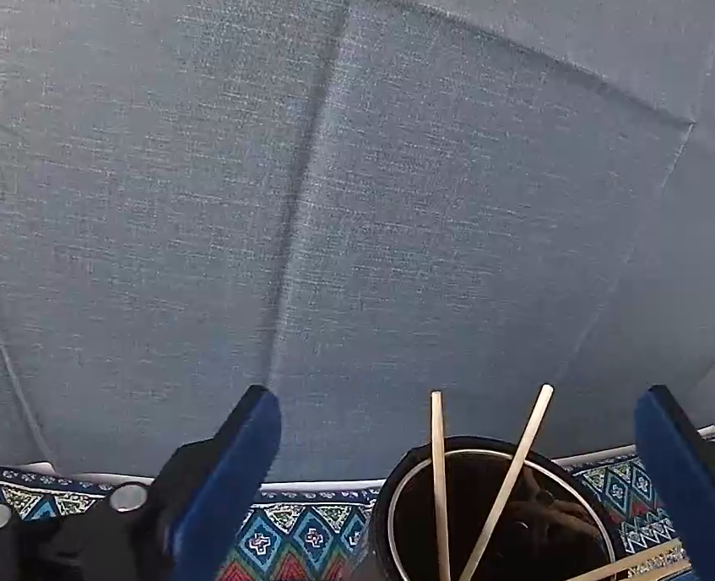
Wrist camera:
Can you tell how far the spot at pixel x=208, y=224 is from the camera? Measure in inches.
It's roughly 8.7 inches from the lens.
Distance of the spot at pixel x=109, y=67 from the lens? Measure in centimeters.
That's 17.3 centimeters.
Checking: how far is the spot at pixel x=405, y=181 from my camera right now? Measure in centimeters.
Roughly 23.0 centimeters from the viewpoint.
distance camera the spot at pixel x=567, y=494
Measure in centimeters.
21.1 centimeters.
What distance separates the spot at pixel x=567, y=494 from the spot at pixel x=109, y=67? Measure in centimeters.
That's roughly 26.5 centimeters.
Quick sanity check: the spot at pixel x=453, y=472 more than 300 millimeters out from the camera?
No.
